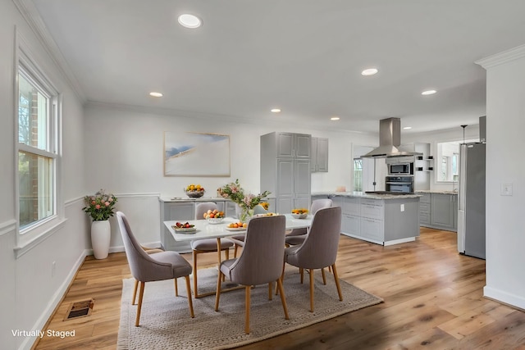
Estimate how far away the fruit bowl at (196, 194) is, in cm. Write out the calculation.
Edge pixels: (185, 193), (204, 193)
True size ~ 31.9 cm
Size in the image = 204 - 185 = 19 px
Focal length ~ 270 px
Distance = focal length * true size / size in the image = 270 * 31.9 / 19 = 453.3 cm
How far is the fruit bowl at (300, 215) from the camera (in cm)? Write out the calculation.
Edge pixels: (291, 215), (308, 215)
True size ~ 19.7 cm
Size in the image = 308 - 291 = 17 px
Distance = focal length * true size / size in the image = 270 * 19.7 / 17 = 312.9 cm
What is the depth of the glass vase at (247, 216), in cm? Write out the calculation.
Edge pixels: (241, 207), (241, 222)
True size ~ 16.2 cm
Size in the image = 222 - 207 = 15 px
Distance = focal length * true size / size in the image = 270 * 16.2 / 15 = 291.6 cm
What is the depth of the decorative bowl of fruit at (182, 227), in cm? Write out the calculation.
Edge pixels: (172, 227), (195, 227)
True size ~ 21.2 cm
Size in the image = 195 - 172 = 23 px
Distance = focal length * true size / size in the image = 270 * 21.2 / 23 = 248.9 cm
